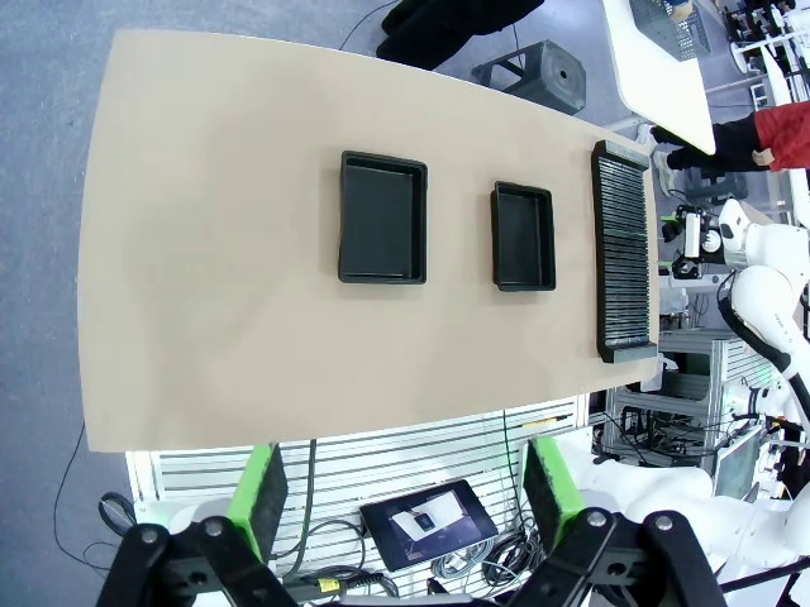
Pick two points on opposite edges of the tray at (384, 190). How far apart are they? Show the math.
Real size ≈ 12.9 cm
Opposite edges: (342, 216), (426, 217)
Size in pixels = √((426 - 342)² + (217 - 216)²) = 84 px
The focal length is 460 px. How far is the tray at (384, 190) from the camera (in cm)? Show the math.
Depth = focal length · real size / size in pixels = 460 · 12.9 / 84 = 70.6 cm
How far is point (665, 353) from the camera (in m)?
2.047
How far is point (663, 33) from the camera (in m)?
1.056
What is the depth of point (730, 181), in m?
2.350
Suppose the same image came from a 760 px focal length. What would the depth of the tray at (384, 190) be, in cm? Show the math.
Depth = focal length · real size / size in pixels = 760 · 12.9 / 84 = 116.7 cm
